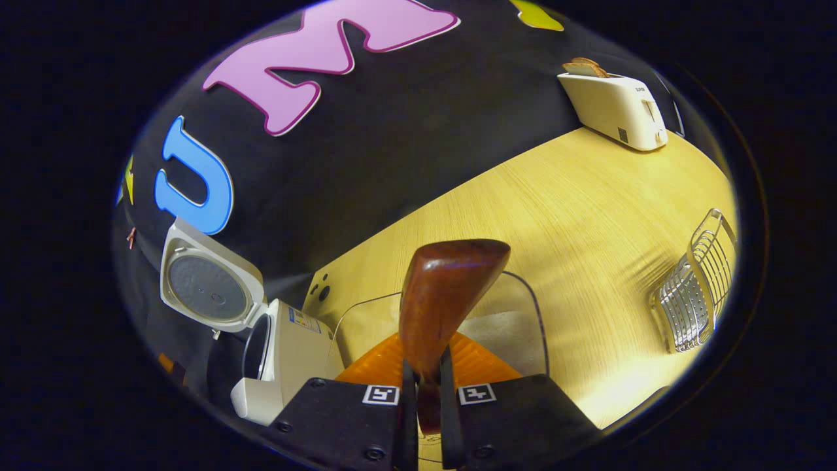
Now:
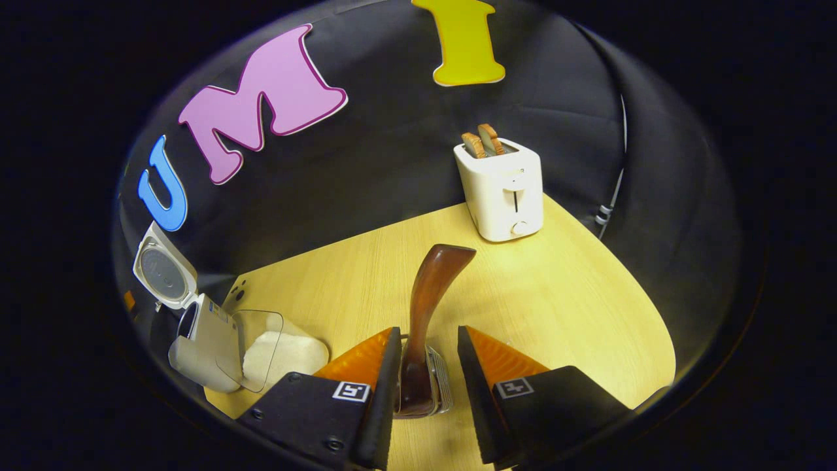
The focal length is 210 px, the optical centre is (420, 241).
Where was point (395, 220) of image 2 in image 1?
[524, 155]
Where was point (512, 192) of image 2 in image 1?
[647, 103]
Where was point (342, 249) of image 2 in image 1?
[472, 196]
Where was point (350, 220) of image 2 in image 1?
[475, 159]
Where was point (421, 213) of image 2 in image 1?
[547, 145]
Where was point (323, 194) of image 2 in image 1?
[442, 125]
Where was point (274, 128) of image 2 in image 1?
[370, 45]
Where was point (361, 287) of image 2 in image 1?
[539, 226]
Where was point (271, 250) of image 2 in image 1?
[363, 222]
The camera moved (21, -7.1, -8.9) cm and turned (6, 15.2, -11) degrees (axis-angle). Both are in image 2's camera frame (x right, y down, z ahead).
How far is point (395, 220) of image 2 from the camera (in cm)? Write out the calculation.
Same point in image 1: (524, 155)
Lens distortion: too large to triangulate
Depth ~ 53.4 cm
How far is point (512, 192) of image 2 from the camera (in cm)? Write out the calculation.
Same point in image 1: (647, 103)
Lens distortion: too large to triangulate
Depth ~ 28.8 cm
